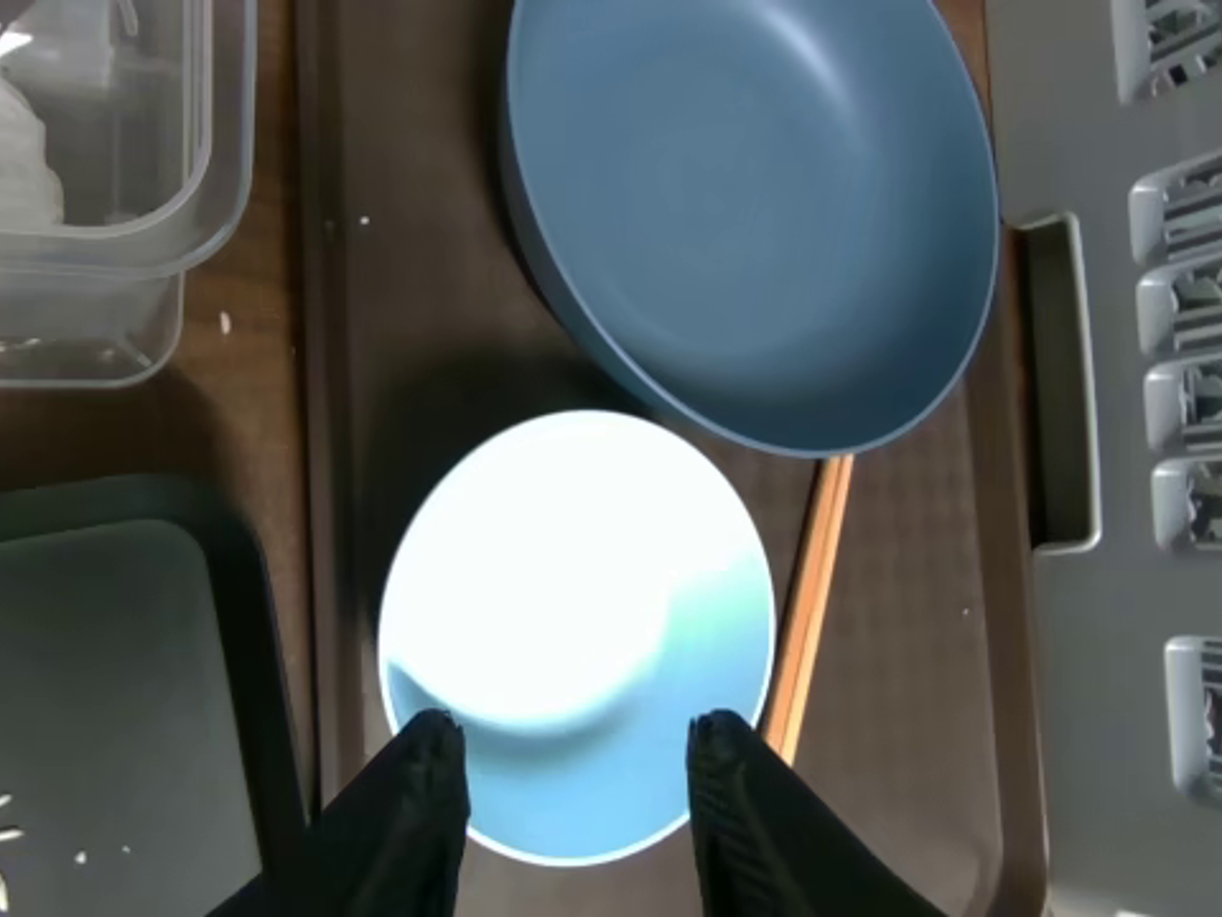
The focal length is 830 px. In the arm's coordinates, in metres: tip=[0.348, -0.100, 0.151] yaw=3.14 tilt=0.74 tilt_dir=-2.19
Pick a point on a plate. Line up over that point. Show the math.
Plate: at (579, 620)
Going straight down, the gripper lands at: (305, 640)
Gap right in the image ≈ 0.082 m
Gap up in the image ≈ 0.005 m
Image right, in the arm's axes = (cos(yaw), sin(yaw)) = (cos(3.14), sin(3.14)) = (-1.000, 0.002)
Image up, in the arm's axes = (-sin(yaw), cos(yaw)) = (-0.002, -1.000)
Move = gap right × image right + gap up × image up = 0.082 × (-1.000, 0.002) + 0.005 × (-0.002, -1.000) = (-0.082, -0.005) m
Goal = tip + move = (0.348, -0.100) + (-0.082, -0.005) = (0.266, -0.105) m
Length of the move = √((-0.082)² + (-0.005)²) = 0.082 m
Lined up before the move (within 0.02 m)? 0.082 ≥ 0.02, so no
